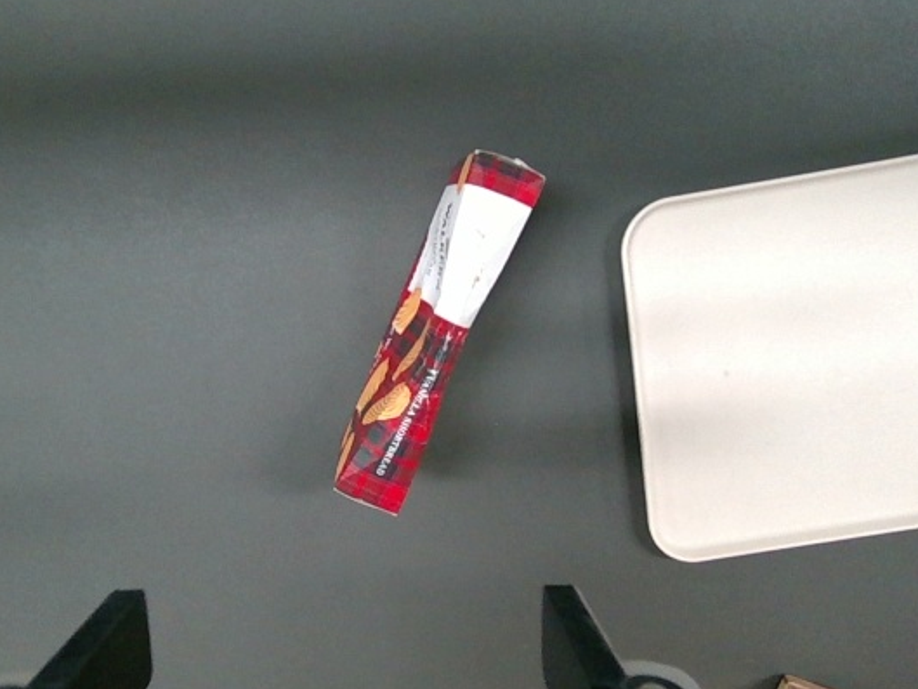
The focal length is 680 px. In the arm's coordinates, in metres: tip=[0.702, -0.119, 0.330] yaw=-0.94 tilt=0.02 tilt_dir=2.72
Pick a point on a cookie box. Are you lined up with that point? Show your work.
Cookie box: pixel (431, 344)
Where the gripper would land: (377, 386)
Error right in the picture: about 0.031 m
Error up in the picture: about 0.033 m
Picture right, in the arm's axes = (cos(yaw), sin(yaw)) = (cos(-0.94), sin(-0.94)) = (0.590, -0.808)
Picture up, in the arm's axes = (-sin(yaw), cos(yaw)) = (0.808, 0.590)
Move = error right * picture right + error up * picture up = 0.031 * (0.590, -0.808) + 0.033 * (0.808, 0.590) = (0.045, -0.006) m
New position = tip + move = (0.702, -0.119) + (0.045, -0.006) = (0.747, -0.125) m
Distance to move = sqrt(0.045^2 + (-0.006)^2) = 0.045 m
Lined up (within 0.02 m)? 0.045 >= 0.02, so no
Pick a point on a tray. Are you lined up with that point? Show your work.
Tray: pixel (802, 351)
Where the gripper would land: (377, 386)
Error right in the picture: about 0.299 m
Error up in the picture: about 0.011 m
Picture right, in the arm's axes = (cos(yaw), sin(yaw)) = (cos(-0.94), sin(-0.94)) = (0.590, -0.808)
Picture up, in the arm's axes = (-sin(yaw), cos(yaw)) = (0.808, 0.590)
Move = error right * picture right + error up * picture up = 0.299 * (0.590, -0.808) + 0.011 * (0.808, 0.590) = (0.185, -0.235) m
New position = tip + move = (0.702, -0.119) + (0.185, -0.235) = (0.887, -0.354) m
Distance to move = sqrt(0.185^2 + (-0.235)^2) = 0.299 m
Lined up (within 0.02 m)? 0.299 >= 0.02, so no
